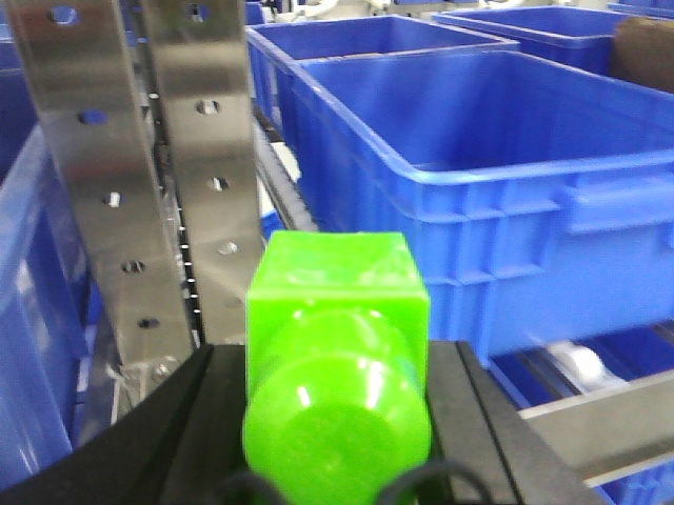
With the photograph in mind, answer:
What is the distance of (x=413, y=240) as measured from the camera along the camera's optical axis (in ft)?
1.141

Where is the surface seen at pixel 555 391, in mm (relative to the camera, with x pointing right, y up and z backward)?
(196, -137, -440)

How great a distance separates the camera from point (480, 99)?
0.757 m

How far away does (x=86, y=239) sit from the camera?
0.303 metres

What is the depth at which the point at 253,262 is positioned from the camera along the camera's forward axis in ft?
1.163

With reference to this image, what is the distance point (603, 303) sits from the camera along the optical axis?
1.322ft

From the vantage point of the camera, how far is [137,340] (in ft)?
1.169

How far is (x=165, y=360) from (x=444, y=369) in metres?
0.309

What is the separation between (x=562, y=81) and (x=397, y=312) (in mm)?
626

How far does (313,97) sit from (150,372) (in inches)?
12.14

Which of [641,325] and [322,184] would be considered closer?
[641,325]

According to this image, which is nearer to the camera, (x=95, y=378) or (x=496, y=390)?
(x=496, y=390)

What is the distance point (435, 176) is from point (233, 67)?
0.134 metres

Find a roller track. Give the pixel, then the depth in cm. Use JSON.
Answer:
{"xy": [574, 363], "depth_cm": 41.4}

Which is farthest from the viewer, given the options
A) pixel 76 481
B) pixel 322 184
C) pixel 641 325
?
pixel 322 184

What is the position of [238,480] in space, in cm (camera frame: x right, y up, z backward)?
(-1.3, -3.8, -7.9)

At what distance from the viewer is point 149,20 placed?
25.8 centimetres

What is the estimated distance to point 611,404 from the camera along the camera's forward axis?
367 mm
